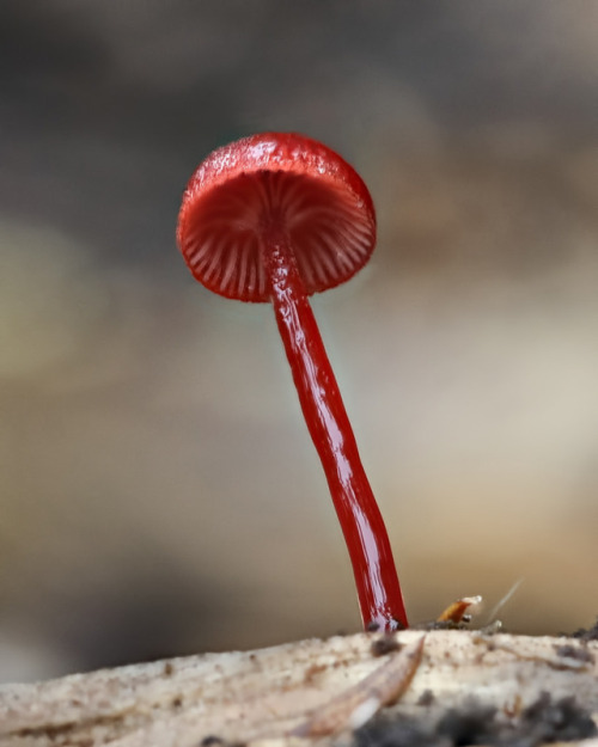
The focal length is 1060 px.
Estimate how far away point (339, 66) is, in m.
0.070
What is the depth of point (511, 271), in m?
0.073
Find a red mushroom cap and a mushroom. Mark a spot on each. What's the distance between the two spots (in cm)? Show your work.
Red mushroom cap: pixel (282, 202), depth ≈ 5.5 cm
Mushroom: pixel (281, 262), depth ≈ 5.4 cm
Difference in the image plane ≈ 0.3 cm
Depth difference = 5.5 - 5.4 = 0.1 cm
Total distance = sqrt(difference in the image plane^2 + depth difference^2) = sqrt(0.3^2 + 0.1^2) = 0.3 cm
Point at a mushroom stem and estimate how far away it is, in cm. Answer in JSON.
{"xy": [331, 438], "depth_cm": 5.1}
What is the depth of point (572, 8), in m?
0.066
